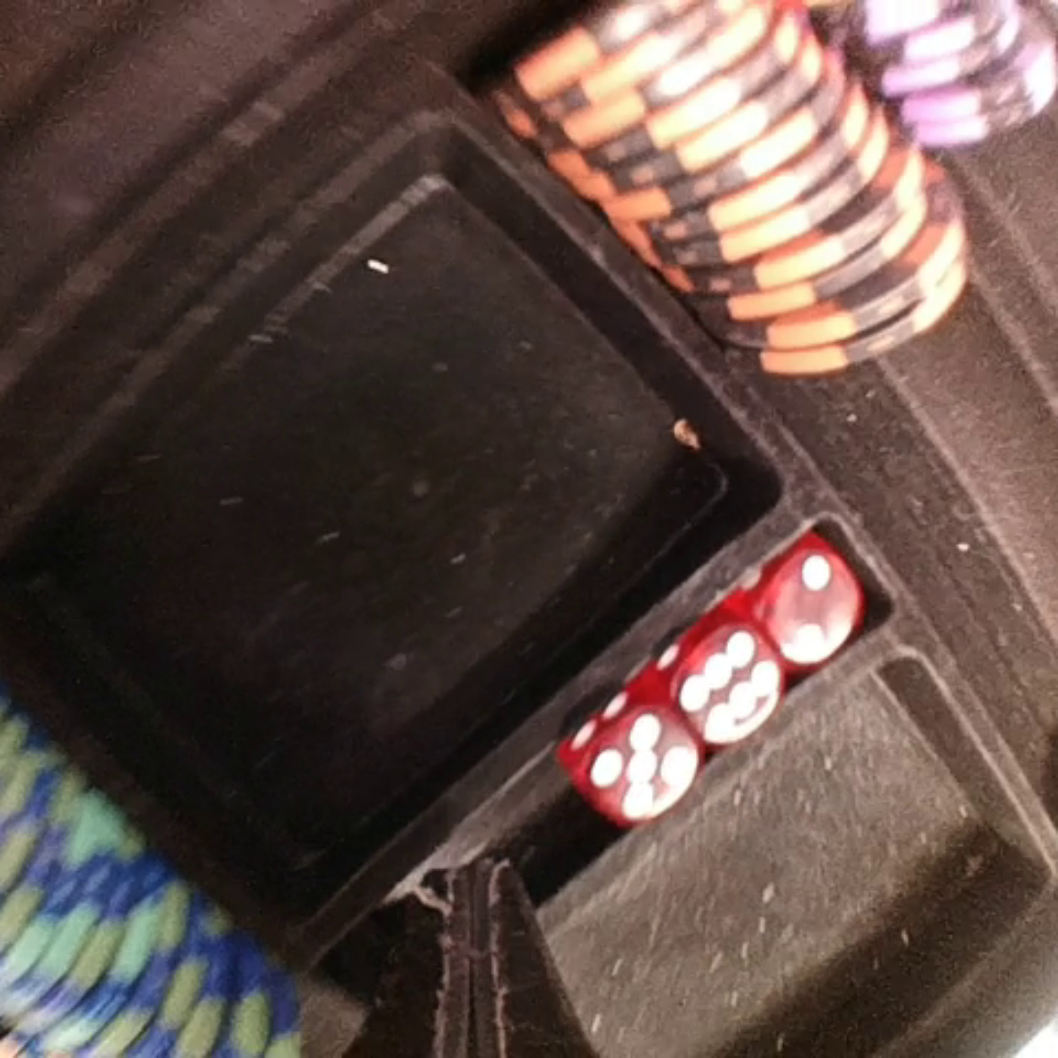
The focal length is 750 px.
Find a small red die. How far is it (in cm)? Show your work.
Pixel: (631, 759)
Edges: (589, 799), (679, 718)
Size in pixels = sqrt((679 - 589)^2 + (799 - 718)^2) = 121 px
Physical size ≈ 1.6 cm
Depth = focal length * physical size / size in pixels = 750 * 1.6 / 121 = 9.9 cm
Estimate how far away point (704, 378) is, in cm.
9.1
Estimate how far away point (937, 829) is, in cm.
11.6
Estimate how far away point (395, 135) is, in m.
0.089
